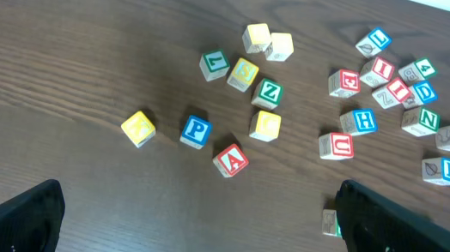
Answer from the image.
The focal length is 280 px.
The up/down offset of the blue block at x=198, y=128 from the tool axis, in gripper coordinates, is 11cm down.
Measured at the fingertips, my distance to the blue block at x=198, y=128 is 25cm.
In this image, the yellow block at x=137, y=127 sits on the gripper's left.
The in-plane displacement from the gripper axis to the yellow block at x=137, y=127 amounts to 7cm left and 11cm down.
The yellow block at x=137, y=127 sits 34cm from the camera.
